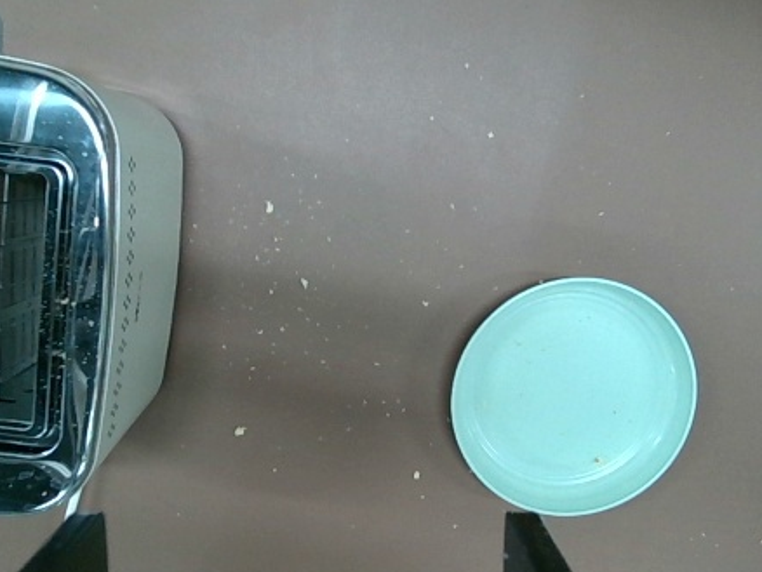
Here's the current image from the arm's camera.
[request] Which half of the picture (right or left) would you mask so that the blue plate @ x=574, y=385 stays visible?
[reply] left
[request] To shove the toaster toward the middle of the image, which side of it do you press on, right or left?
[reply] left
[request] To push the toaster away from the gripper, which side of it should your hand go on, right or left, as seen from the camera?
[reply] right
